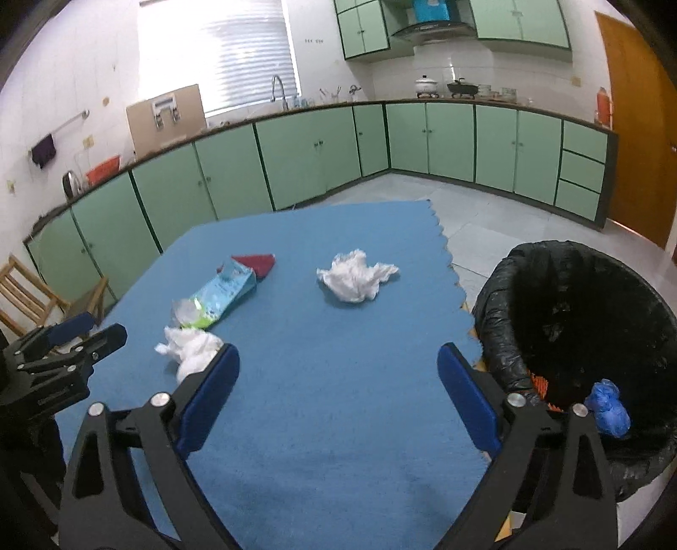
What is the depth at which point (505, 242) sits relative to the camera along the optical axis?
3.925 feet

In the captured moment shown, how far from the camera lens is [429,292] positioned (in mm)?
271

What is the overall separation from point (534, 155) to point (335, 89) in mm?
1990

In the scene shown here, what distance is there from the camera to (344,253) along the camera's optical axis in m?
0.36

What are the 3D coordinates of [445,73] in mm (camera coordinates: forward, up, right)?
(1796, 1988, 1025)

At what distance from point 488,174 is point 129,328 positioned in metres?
2.24

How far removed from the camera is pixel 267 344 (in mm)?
249

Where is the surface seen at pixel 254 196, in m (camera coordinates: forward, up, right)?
(1.657, 0.558, -0.589)

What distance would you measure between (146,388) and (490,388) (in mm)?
306

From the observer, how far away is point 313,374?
21.4cm

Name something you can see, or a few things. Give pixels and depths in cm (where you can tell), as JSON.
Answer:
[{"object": "black-lined bin", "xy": [593, 321]}, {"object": "blue bag", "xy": [609, 408]}, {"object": "carton", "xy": [220, 296], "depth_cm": 29.6}]

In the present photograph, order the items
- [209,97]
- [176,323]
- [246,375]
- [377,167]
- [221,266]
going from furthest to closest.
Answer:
[377,167] → [209,97] → [221,266] → [176,323] → [246,375]

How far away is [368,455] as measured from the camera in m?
0.15

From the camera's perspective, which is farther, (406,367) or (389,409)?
(406,367)

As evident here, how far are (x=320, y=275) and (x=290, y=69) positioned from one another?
2487mm

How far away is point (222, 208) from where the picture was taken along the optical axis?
1.53 m

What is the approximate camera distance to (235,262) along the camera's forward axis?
0.31 meters

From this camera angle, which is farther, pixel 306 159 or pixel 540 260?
pixel 306 159
